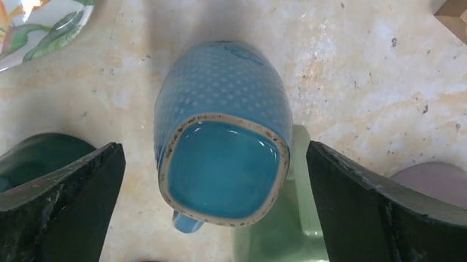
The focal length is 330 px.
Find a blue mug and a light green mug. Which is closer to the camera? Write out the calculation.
Blue mug: pixel (222, 107), depth ≈ 12.5 cm
Light green mug: pixel (280, 251), depth ≈ 17.1 cm
Comparison: 12.5 < 17.1
Closer: blue mug
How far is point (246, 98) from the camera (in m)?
0.13
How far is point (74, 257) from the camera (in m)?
0.10
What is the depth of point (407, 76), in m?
0.23
